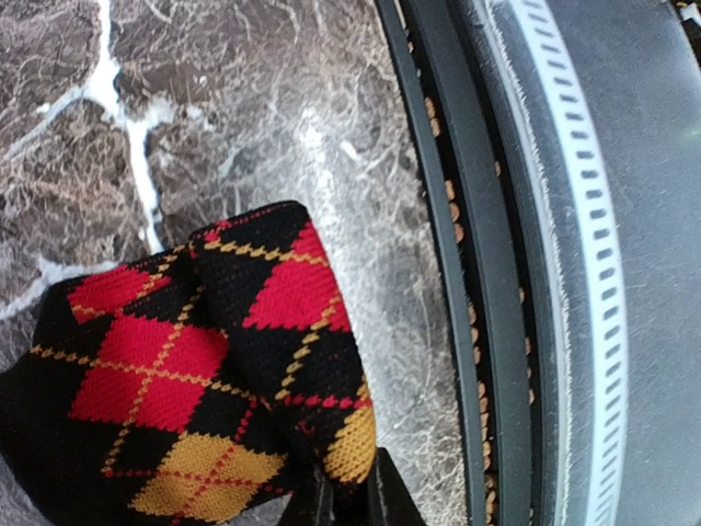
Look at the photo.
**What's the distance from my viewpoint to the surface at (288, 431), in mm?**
82 mm

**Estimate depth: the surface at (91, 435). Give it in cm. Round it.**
8 cm

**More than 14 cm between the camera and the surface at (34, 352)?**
nope

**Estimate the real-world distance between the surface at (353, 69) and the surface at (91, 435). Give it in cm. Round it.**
15 cm

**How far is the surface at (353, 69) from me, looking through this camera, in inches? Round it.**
5 in

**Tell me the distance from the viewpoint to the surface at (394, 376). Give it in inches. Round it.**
5 in

